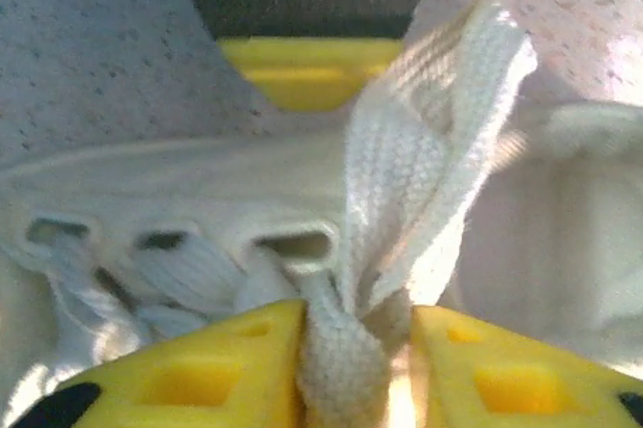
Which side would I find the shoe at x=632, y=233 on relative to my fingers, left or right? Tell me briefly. Should be right.
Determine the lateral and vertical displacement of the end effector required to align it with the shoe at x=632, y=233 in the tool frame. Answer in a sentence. It's 8.7cm to the right and 3.4cm down in the gripper's frame.
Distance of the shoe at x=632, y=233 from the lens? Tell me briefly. The camera is 17.3cm from the shoe at x=632, y=233.
